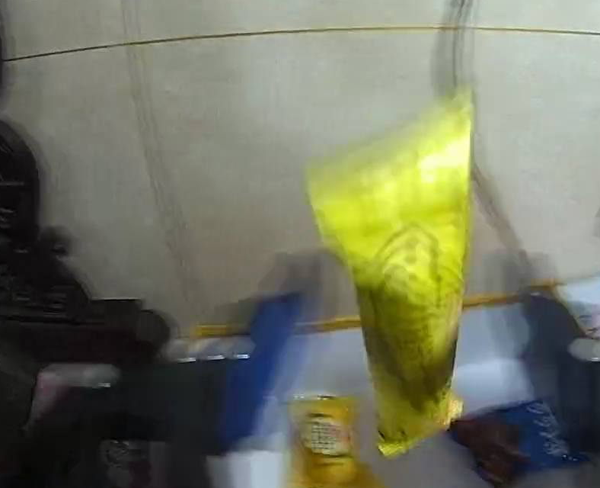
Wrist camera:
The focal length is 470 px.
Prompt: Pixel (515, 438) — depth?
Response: The depth is 362 millimetres.

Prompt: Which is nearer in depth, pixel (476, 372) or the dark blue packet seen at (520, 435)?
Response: The dark blue packet seen at (520, 435) is the nearer one.

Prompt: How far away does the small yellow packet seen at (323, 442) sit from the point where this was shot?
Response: It's about 383 millimetres away.

